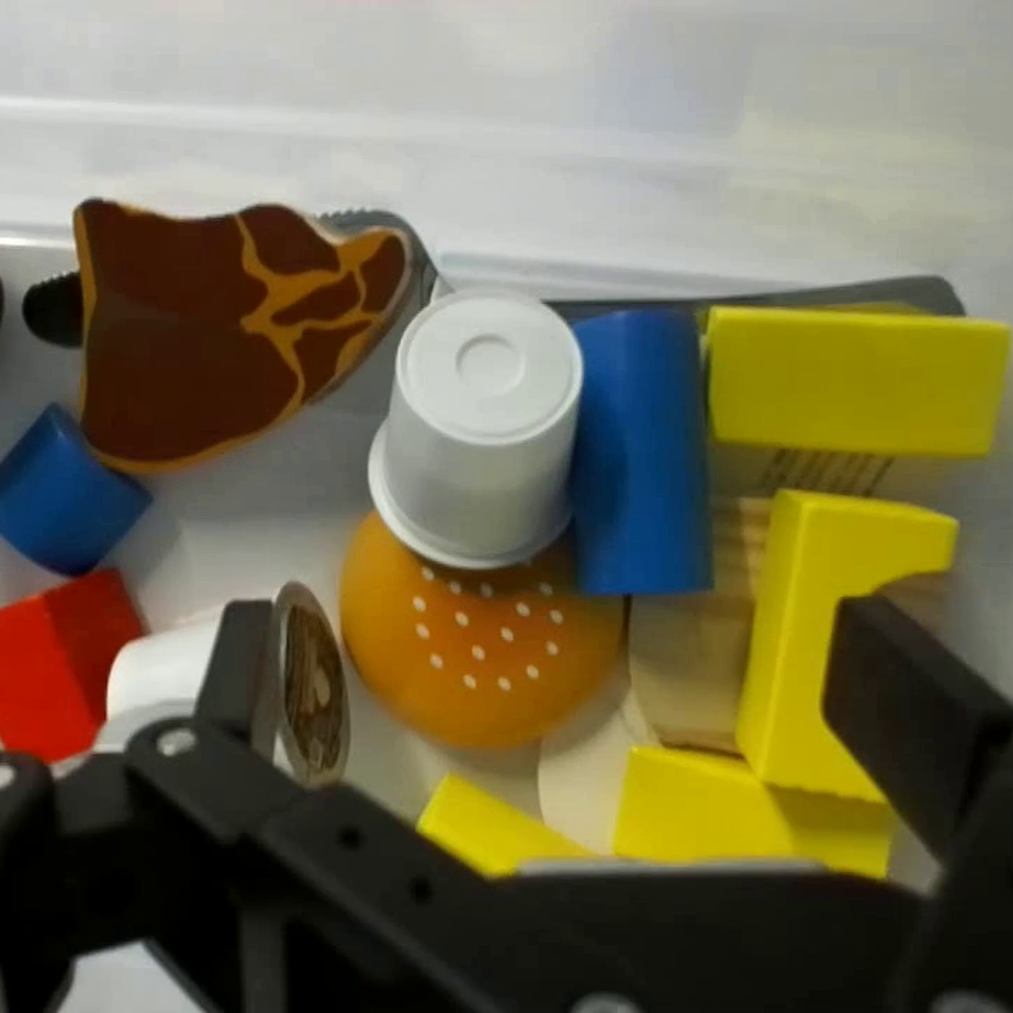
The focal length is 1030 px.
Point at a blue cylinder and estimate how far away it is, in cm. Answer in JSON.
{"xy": [643, 445], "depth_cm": 21.9}
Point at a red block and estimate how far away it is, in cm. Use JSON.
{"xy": [42, 645], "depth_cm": 25.2}
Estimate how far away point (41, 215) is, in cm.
26.9
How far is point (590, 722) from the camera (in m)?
0.26
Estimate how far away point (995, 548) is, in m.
0.24
